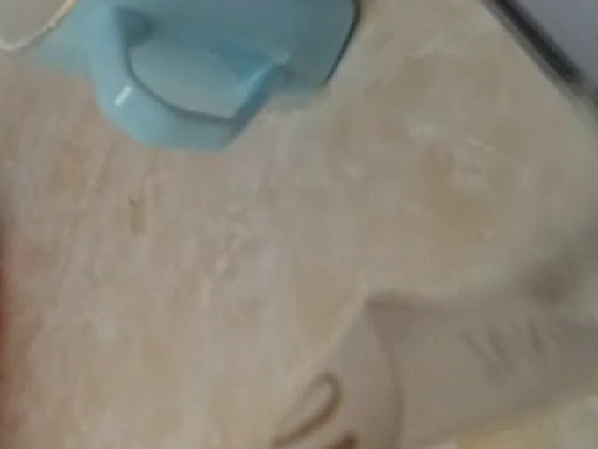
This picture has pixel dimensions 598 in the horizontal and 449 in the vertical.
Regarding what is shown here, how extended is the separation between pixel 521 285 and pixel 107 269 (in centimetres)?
21.9

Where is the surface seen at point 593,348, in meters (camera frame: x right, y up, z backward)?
(0.077, -0.033, -0.227)

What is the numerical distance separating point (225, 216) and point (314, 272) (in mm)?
57

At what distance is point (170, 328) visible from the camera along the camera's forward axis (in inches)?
14.33

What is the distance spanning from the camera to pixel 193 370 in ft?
1.142

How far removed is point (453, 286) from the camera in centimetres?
26.5

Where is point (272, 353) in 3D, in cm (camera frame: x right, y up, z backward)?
(-0.9, -4.6, -31.7)

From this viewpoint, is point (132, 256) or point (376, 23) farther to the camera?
point (132, 256)

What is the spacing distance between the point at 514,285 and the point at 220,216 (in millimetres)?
141

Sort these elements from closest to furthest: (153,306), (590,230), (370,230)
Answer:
(590,230) → (370,230) → (153,306)

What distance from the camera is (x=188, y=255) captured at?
0.364 m

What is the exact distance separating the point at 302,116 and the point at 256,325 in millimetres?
78

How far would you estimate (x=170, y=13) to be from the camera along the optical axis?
255 mm

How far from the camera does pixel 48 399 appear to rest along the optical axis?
0.427 metres

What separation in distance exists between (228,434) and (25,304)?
0.184 meters

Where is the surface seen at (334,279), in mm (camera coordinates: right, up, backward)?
(12, -19, -302)

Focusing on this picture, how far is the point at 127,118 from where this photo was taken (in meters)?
0.238

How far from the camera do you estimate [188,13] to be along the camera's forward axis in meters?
0.258

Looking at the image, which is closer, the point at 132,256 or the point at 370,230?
the point at 370,230

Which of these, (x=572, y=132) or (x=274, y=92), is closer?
(x=572, y=132)

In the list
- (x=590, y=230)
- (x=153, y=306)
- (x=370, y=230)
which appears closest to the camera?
(x=590, y=230)

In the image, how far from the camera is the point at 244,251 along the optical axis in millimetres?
339

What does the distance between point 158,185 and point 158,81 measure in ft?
0.403
